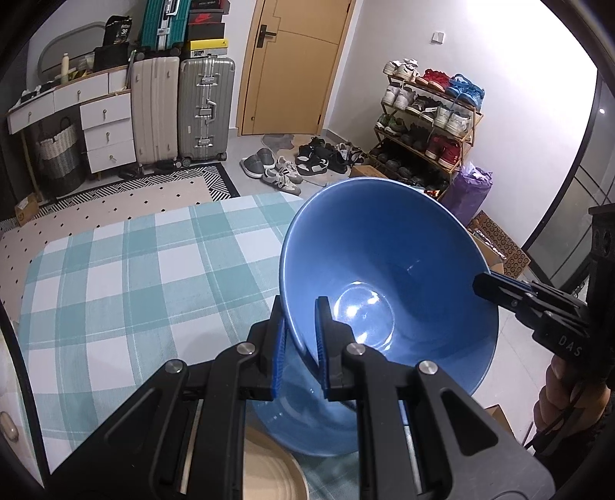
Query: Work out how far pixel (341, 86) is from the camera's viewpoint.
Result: 8.3 feet.
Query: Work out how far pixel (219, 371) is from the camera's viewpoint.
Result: 0.2 feet.
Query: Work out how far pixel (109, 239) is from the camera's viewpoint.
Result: 1.5 feet.
